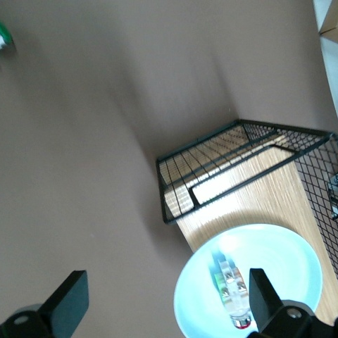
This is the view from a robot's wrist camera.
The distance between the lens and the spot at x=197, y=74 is 43.2 cm.
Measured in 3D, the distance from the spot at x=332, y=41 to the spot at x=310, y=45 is 4.4 cm.
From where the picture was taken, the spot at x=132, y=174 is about 46.2 cm away.
